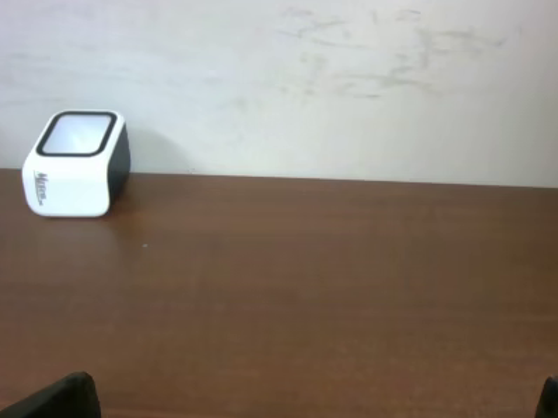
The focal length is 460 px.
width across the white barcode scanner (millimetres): 116
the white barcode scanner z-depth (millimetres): 484
